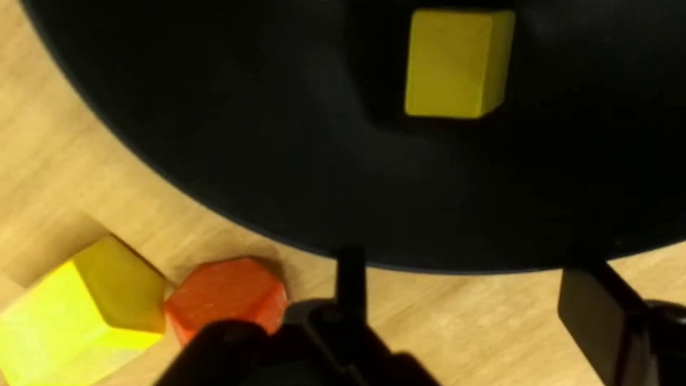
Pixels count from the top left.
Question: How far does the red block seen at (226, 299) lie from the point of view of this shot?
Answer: 19.7 centimeters

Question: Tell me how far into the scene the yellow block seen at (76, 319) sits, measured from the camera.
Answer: 18.2 centimeters

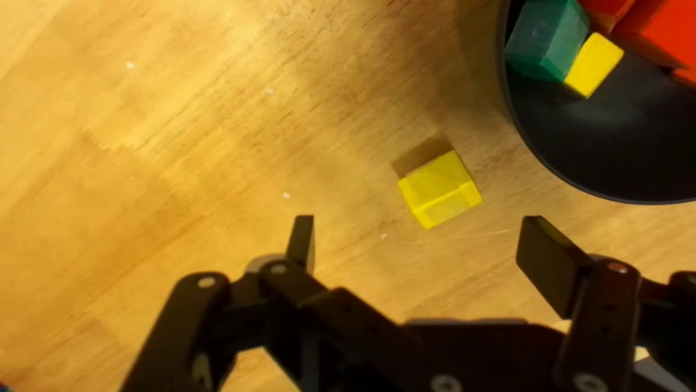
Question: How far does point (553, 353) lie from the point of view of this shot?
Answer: 8.6 centimeters

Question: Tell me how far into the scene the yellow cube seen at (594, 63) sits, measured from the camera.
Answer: 21.5 centimeters

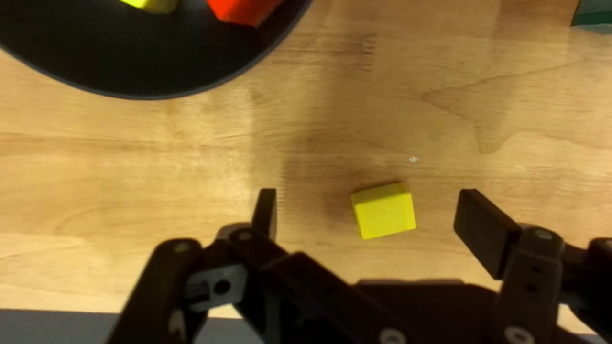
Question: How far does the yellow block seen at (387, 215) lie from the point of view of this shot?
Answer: 23.3 centimeters

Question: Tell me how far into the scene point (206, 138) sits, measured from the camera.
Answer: 23.1 centimeters

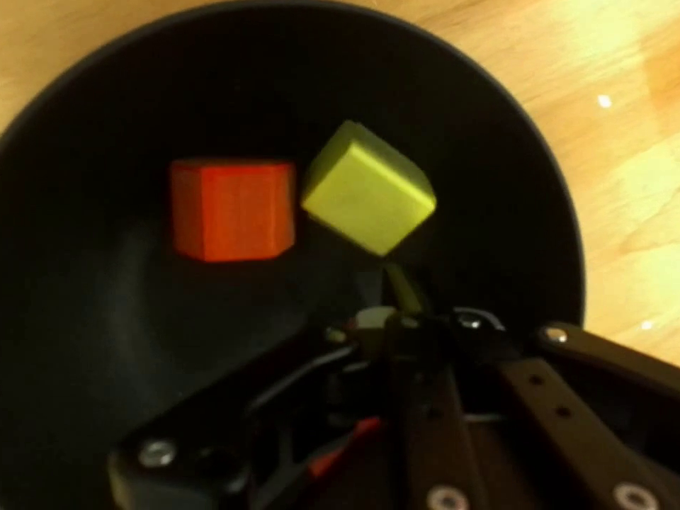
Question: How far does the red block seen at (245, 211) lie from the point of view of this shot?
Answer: 15.0 centimeters

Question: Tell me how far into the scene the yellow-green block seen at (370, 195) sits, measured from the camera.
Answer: 15.7 centimeters

